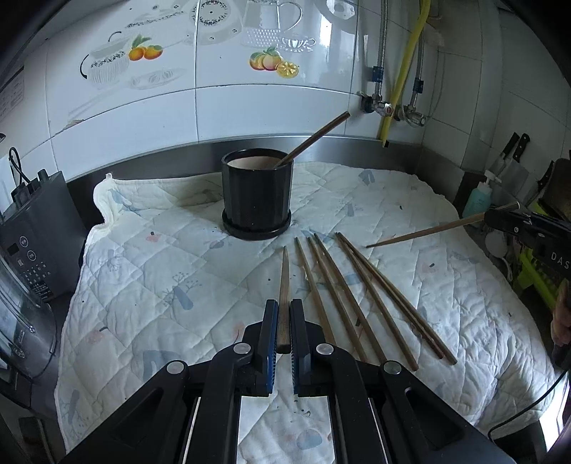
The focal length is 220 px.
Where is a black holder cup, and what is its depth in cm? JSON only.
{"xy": [256, 190], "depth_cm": 27.7}
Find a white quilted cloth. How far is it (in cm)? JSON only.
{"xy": [167, 287], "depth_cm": 24.2}
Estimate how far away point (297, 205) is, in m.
0.40
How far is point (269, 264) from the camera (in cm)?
28.7
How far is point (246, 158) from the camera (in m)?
0.33
